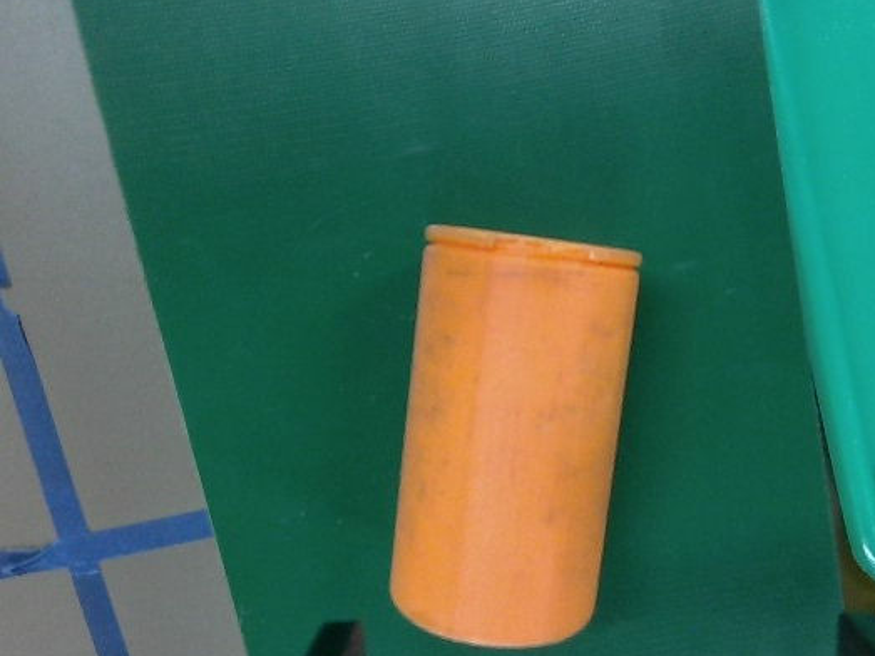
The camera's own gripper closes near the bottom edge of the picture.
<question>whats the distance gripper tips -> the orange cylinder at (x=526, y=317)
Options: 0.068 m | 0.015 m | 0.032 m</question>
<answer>0.068 m</answer>
